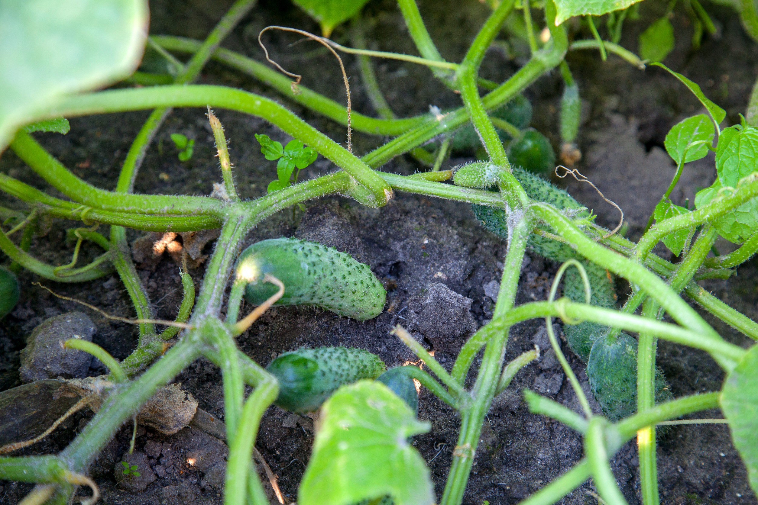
(1) please estimate depth for the dark green cucumber at (311, 278)
Report lengths in m. No need to be exact. Leave out the unit.
Solution: 0.45
(2) The spot at (80, 328) or the spot at (258, 175): which one is nearer the camera?
Solution: spot at (80, 328)
(3) Estimate the camera's range to the stone in soil at (52, 351). Report lengths in m. No need to be exact. Leave out the unit.
Solution: 0.48
(4) Work out how far the dark green cucumber at (311, 278) is from the green leaf at (700, 95). Report lengths in m. No need to be exact. Leave out the unit.
Solution: 0.27
(5) how about the green leaf at (700, 95), is it farther than 0.4 m from the camera
Write 1 for yes and 0 for no.
Solution: 1
(6) Seen from the camera, which is farther off, the spot at (11, 21) or the spot at (692, 384)?
Solution: spot at (692, 384)
(7) What's the 3D distance the spot at (258, 175) to the stone in soil at (52, 351)? Report lengths in m. No need to be exact. Leave out the unit.
Solution: 0.20
